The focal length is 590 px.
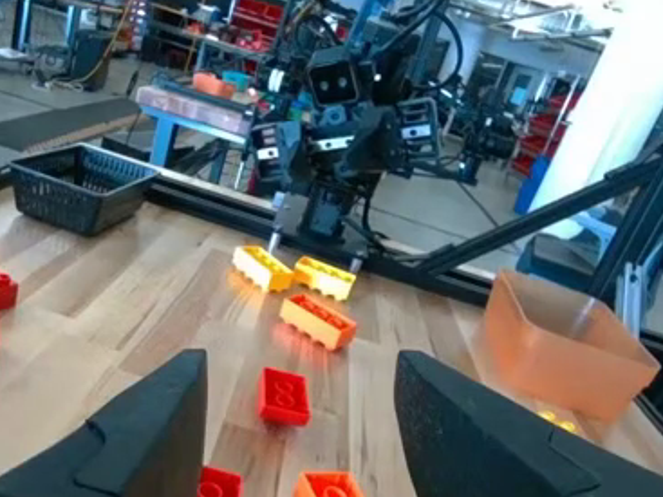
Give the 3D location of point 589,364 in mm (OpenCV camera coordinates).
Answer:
(235, 107, 563)

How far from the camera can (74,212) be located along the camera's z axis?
570 mm

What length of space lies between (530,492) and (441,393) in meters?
0.023

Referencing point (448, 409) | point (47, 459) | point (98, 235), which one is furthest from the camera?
point (98, 235)

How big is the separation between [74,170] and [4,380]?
41.2cm

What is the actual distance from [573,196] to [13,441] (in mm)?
682

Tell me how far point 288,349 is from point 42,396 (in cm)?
21.9

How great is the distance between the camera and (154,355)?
0.428m

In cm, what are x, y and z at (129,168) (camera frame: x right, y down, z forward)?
(-25.4, -10.0, 71.2)

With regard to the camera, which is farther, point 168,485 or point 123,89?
point 123,89

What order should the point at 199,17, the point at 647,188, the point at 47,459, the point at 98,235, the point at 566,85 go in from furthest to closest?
the point at 566,85 > the point at 199,17 > the point at 647,188 > the point at 98,235 > the point at 47,459

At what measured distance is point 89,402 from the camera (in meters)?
0.354

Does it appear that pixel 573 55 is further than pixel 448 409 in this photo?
Yes

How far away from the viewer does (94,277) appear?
50.9 centimetres

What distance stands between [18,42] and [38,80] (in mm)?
301

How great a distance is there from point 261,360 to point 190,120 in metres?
1.322

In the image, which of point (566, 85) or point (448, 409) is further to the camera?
point (566, 85)

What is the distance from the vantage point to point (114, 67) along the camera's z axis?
13.587ft

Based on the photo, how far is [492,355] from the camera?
0.650m

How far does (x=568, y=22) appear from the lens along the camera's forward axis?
13.282ft

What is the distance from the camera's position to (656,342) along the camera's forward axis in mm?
817

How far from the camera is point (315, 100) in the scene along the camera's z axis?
0.653 meters

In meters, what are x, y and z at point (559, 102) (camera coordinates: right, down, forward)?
(1.515, -0.981, 4.209)
